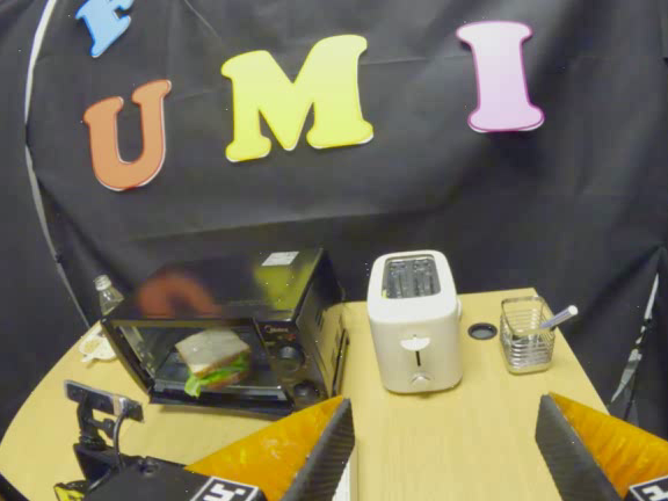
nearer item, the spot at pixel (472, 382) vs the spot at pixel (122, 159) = The spot at pixel (472, 382)
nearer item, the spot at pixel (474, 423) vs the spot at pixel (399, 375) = The spot at pixel (474, 423)
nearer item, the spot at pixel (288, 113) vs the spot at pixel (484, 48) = The spot at pixel (484, 48)
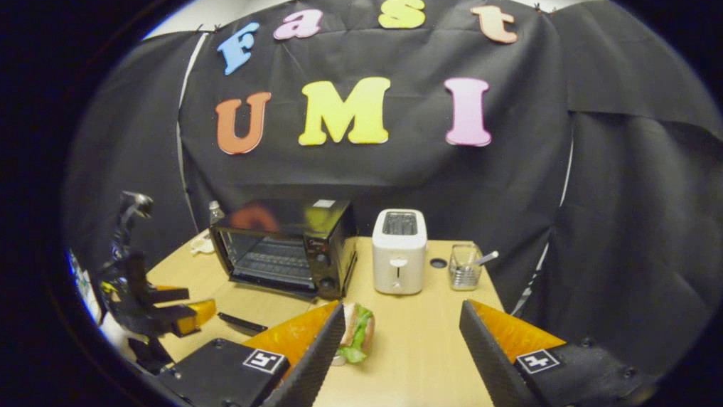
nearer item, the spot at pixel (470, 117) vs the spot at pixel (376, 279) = The spot at pixel (376, 279)
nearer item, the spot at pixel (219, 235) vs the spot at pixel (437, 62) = The spot at pixel (219, 235)
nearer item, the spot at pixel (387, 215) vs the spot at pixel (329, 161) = The spot at pixel (387, 215)
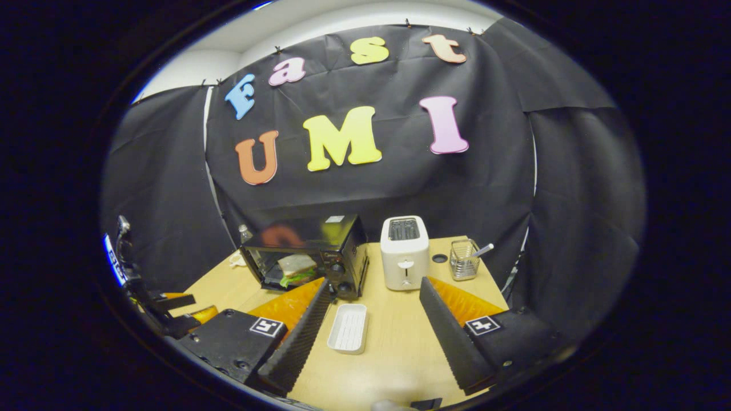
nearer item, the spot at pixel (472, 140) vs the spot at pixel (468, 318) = The spot at pixel (468, 318)
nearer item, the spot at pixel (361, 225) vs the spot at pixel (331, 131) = The spot at pixel (361, 225)
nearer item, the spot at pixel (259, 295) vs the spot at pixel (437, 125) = The spot at pixel (259, 295)
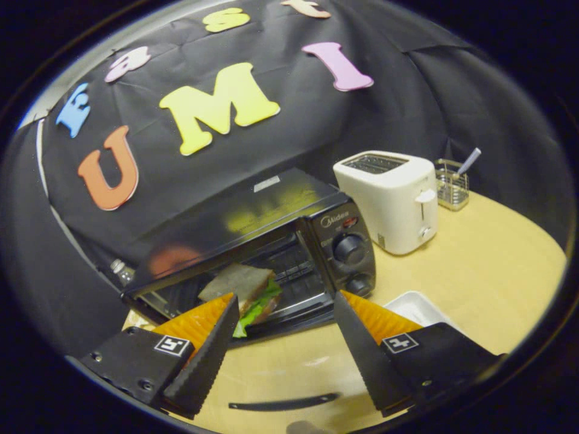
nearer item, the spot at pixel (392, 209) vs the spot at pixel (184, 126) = The spot at pixel (392, 209)
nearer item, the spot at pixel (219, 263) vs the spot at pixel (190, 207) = The spot at pixel (219, 263)
